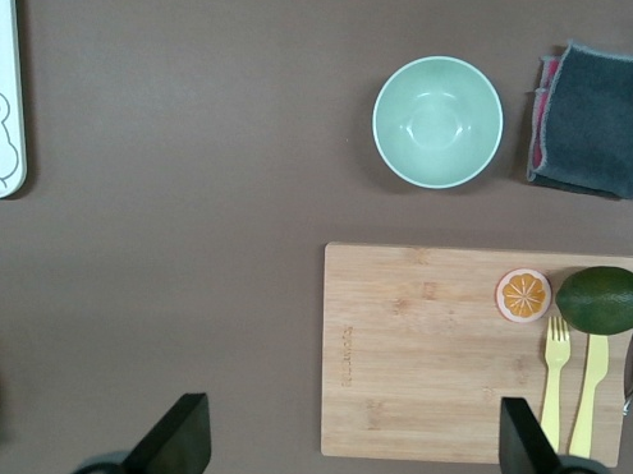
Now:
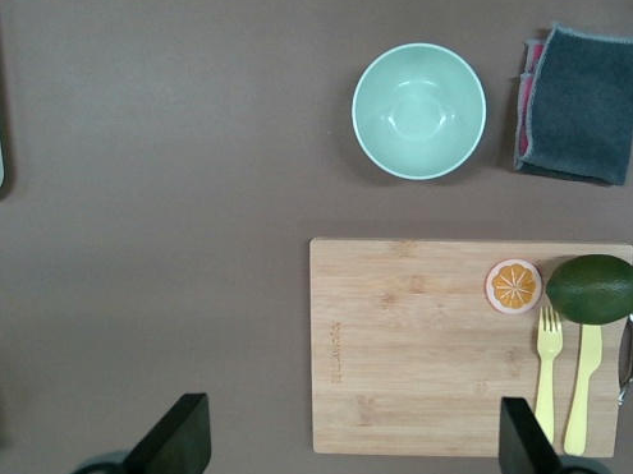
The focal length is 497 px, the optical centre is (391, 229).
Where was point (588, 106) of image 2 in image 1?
[601, 122]
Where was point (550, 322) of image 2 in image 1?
[558, 332]
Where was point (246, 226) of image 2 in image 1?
[262, 229]
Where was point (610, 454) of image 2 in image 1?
[614, 464]
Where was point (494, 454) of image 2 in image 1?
[496, 457]
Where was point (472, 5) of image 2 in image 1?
[490, 21]
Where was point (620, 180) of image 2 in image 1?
[630, 195]
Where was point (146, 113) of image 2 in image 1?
[169, 115]
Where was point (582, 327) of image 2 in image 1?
[589, 337]
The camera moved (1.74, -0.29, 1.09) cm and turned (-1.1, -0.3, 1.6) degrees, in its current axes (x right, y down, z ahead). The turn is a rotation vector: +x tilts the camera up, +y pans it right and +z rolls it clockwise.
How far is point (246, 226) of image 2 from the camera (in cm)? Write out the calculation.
Match in image 1: (262, 229)
Lens distortion: small
Without the rotation = (262, 229) rotated by (1.1, 0.3, -1.6) degrees = (265, 223)
Disparity in x = 265 - 246 = 19 px
Pixels from centre = 265 - 391 = -126 px
Depth = (focal length * move right - pixels from centre * move ahead) / disparity = (497 * 1.74 - (-126) * 1.09) / 19 = (864.78 - (-137.34)) / 19 = 1002.12 / 19 = 52.7 cm
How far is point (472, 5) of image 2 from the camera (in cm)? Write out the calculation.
Match in image 1: (490, 21)
Lens distortion: small
Without the rotation = (490, 21) rotated by (1.1, 0.3, -1.6) degrees = (488, 7)
Disparity in x = 488 - 472 = 16 px
Pixels from centre = 488 - 391 = 97 px
Depth = (focal length * move right - pixels from centre * move ahead) / disparity = (497 * 1.74 - 97 * 1.09) / 16 = (864.78 - 105.73) / 16 = 759.05 / 16 = 47.4 cm
